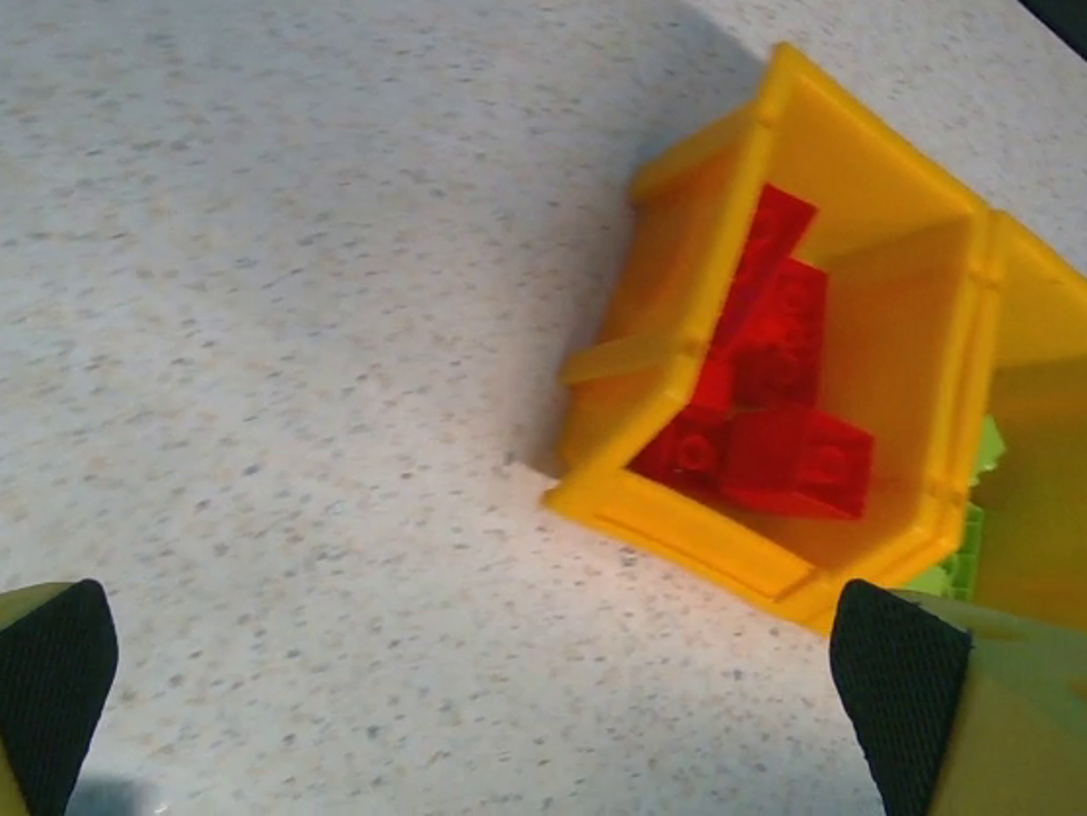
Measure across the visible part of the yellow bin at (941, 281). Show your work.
Physical span ≈ 18.0 cm
Opposite edges: (760, 604), (958, 183)
Span in the image = √((958 - 760)² + (604 - 183)²) = 465 px
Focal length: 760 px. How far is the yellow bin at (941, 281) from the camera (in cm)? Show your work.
Distance from the camera = focal length · physical span / span in the image = 760 · 18.0 / 465 = 29.4 cm
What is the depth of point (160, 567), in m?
0.236
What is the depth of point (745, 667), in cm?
31.5
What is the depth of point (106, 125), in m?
0.250
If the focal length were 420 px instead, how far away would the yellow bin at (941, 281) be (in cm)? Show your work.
Distance from the camera = focal length · physical span / span in the image = 420 · 18.0 / 465 = 16.3 cm
